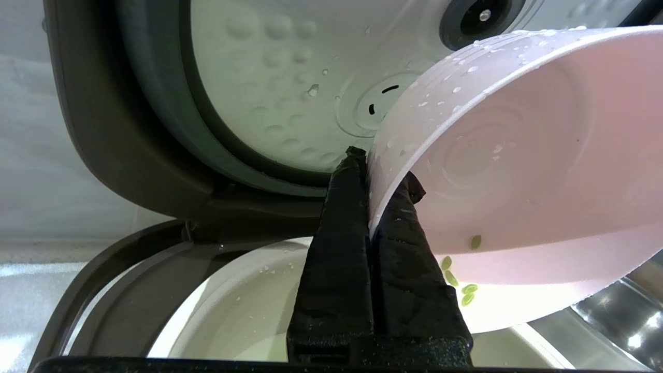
From where the picture was taken, the spot at (240,285) is about 19.3 centimeters away.
From where the picture was taken, the spot at (250,321) is about 21.4 centimeters away.
From where the picture was taken, the spot at (244,330) is about 21.2 centimeters away.
